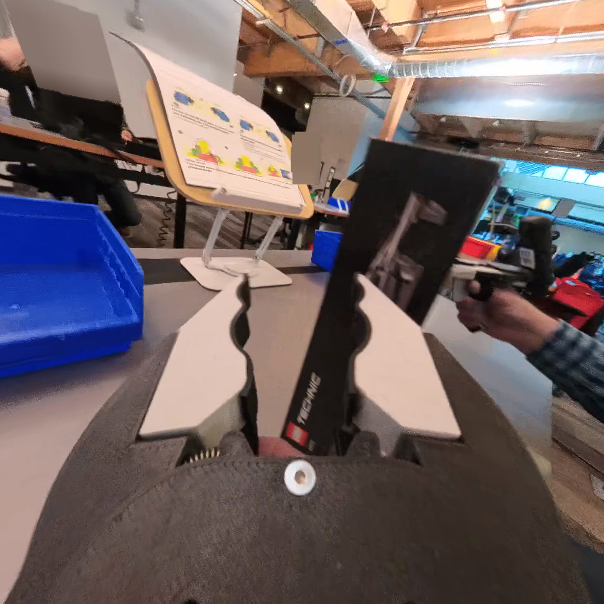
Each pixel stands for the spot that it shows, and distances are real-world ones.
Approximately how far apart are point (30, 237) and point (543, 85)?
16.904ft

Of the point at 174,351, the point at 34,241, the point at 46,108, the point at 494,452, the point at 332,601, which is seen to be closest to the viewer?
the point at 332,601

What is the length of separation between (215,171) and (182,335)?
0.452m

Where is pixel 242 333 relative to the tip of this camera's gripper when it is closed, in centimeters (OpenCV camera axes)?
(-2.4, 2.8, -4.9)

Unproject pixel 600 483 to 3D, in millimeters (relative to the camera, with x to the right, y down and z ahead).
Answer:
(1492, 910, 1267)

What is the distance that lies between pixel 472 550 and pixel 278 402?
0.877 ft

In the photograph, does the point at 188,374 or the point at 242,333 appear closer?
the point at 188,374

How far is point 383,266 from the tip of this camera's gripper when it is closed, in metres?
0.055

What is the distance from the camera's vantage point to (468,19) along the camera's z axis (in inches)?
131.02

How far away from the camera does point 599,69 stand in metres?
2.562

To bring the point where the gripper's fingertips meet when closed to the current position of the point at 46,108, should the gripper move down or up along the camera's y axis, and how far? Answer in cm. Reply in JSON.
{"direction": "up", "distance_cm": 90.5}

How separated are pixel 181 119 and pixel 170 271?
27.0 cm

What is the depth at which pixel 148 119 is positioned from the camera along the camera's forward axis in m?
3.550

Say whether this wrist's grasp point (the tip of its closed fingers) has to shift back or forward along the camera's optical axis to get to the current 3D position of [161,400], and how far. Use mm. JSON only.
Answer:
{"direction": "back", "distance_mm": 84}

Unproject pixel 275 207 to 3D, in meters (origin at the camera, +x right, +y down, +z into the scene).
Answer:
(-0.054, -0.196, 0.524)

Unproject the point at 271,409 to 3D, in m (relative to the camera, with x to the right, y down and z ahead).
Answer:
(-0.034, 0.119, 0.281)

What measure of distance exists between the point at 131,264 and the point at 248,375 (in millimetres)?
279

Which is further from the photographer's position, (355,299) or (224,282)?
(224,282)

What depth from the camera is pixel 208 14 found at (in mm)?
3472

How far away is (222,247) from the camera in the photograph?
9.664 feet

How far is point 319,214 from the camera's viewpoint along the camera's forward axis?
273.3 cm

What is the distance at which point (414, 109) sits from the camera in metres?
4.292

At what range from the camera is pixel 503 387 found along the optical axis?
0.451m

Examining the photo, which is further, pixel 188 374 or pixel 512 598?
pixel 188 374

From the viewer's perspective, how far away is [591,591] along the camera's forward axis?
0.789 feet

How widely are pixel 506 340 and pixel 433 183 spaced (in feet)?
1.266

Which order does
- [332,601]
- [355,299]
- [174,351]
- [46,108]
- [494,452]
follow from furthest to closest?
[46,108]
[355,299]
[174,351]
[494,452]
[332,601]
